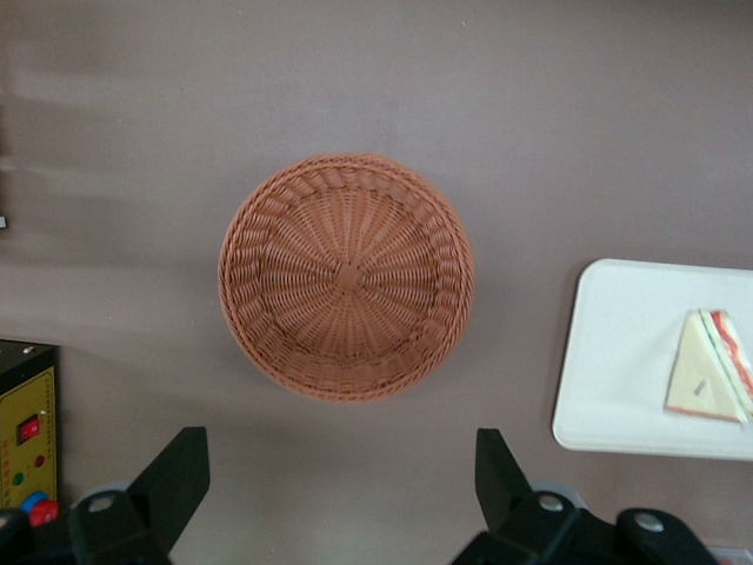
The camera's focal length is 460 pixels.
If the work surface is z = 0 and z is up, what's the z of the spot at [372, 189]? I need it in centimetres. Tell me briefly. It's 1.8 cm up.
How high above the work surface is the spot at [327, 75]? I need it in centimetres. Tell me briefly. It's 0.0 cm up.
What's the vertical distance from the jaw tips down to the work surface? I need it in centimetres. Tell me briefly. The drop is 42.2 cm.
